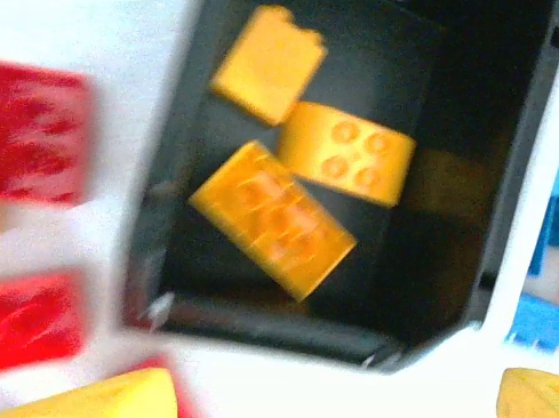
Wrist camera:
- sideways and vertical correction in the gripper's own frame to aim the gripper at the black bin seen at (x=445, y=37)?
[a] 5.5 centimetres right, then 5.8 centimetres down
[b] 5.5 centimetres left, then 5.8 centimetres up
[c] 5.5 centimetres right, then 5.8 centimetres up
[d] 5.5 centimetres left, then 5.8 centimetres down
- [c]
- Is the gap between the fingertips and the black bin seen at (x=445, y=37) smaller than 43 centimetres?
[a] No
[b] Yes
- [b]
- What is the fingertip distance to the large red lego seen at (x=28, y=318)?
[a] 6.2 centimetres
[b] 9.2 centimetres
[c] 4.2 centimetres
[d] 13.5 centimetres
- [d]
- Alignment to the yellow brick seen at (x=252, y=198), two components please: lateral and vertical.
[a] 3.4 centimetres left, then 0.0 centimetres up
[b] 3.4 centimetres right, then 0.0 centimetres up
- [a]
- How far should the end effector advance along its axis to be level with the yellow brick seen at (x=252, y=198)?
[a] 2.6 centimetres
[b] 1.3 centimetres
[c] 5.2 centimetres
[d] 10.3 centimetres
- [d]
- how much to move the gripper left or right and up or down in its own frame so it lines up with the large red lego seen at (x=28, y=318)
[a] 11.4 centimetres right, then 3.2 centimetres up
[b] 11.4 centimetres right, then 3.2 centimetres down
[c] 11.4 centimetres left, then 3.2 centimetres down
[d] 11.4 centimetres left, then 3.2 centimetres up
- [c]
